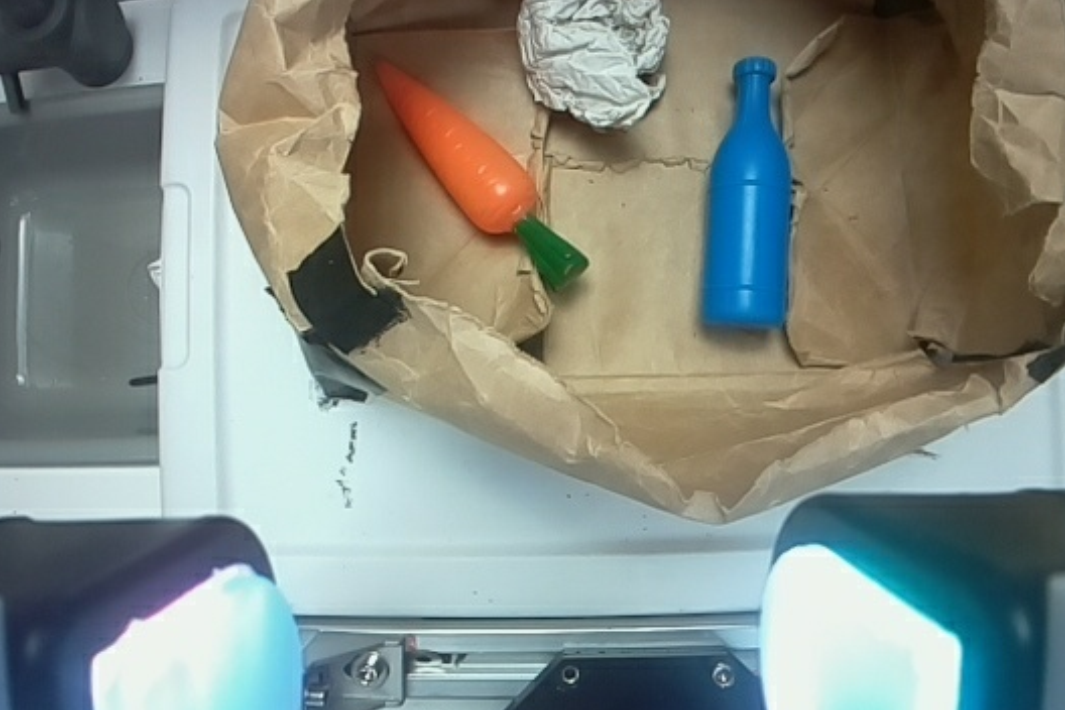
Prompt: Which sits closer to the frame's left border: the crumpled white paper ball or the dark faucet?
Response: the dark faucet

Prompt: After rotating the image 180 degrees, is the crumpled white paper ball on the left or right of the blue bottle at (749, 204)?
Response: right

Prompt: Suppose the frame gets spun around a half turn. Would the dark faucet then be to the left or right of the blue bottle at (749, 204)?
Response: right

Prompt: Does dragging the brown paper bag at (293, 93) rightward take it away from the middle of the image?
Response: no

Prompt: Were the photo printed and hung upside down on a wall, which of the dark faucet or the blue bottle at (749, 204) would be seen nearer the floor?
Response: the dark faucet

